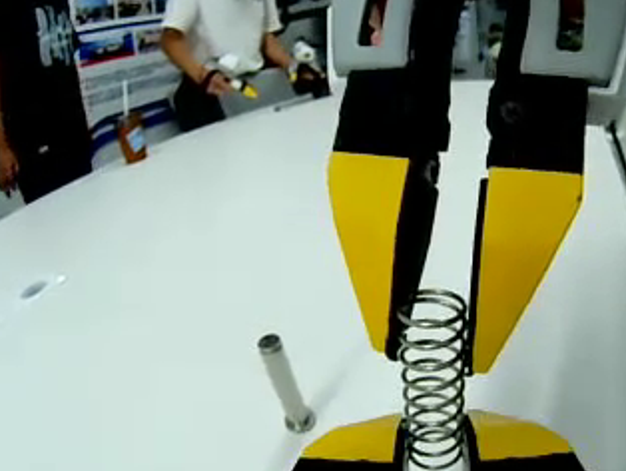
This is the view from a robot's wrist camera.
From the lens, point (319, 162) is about 671 millimetres away.
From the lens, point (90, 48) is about 1971 millimetres away.
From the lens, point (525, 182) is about 75 millimetres away.
